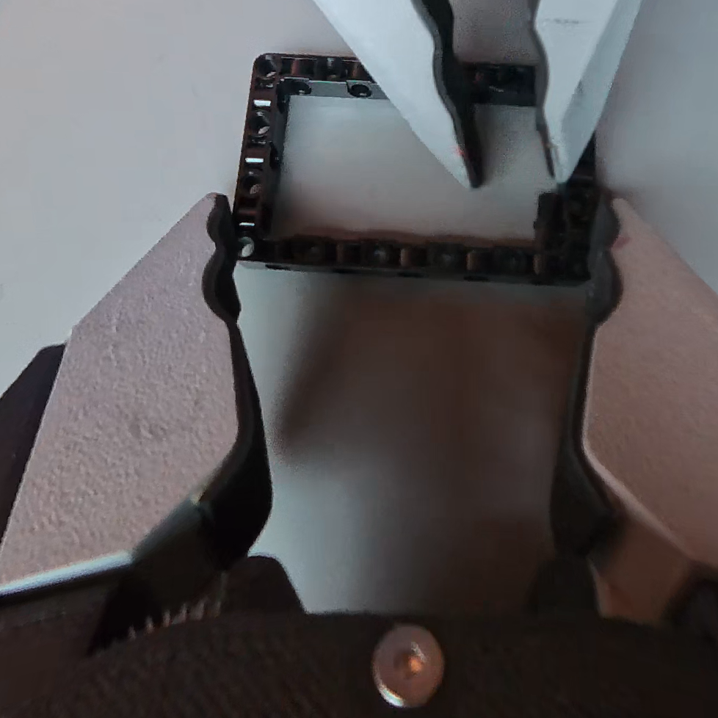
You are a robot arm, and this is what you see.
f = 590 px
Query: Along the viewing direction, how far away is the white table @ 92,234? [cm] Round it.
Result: 16
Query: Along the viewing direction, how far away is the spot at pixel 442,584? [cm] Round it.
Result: 14
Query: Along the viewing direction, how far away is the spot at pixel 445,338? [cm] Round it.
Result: 14
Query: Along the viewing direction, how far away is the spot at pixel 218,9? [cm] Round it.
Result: 16
